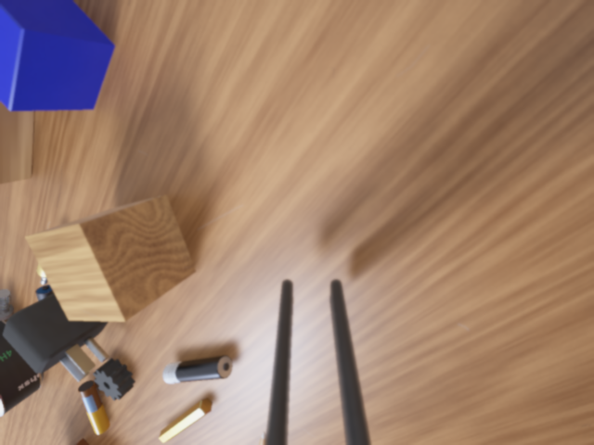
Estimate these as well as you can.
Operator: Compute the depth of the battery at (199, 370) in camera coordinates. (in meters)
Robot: 0.151
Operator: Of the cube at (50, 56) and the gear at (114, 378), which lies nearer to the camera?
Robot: cube
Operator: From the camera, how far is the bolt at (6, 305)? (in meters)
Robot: 0.228
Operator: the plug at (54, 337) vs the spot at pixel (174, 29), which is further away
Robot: plug at (54, 337)
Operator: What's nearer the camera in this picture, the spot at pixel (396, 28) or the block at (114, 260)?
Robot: spot at pixel (396, 28)
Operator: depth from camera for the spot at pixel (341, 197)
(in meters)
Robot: 0.101
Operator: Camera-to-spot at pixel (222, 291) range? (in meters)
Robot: 0.139
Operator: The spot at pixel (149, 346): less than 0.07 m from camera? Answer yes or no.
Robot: no
